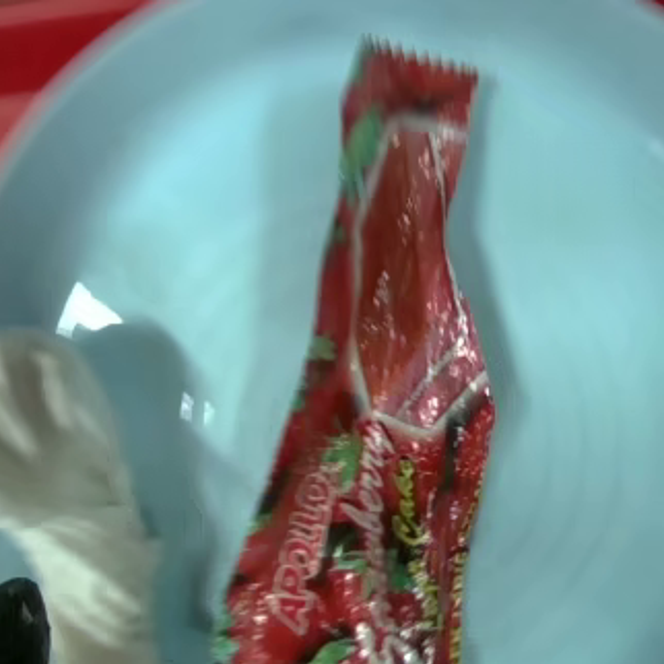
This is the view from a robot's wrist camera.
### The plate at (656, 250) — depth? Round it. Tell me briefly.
The plate sits about 13 centimeters away.

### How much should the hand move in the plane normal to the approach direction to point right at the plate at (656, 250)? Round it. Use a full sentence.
The gripper should go 5 centimeters to the right and 4 centimeters up.

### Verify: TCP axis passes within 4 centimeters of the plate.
Nope

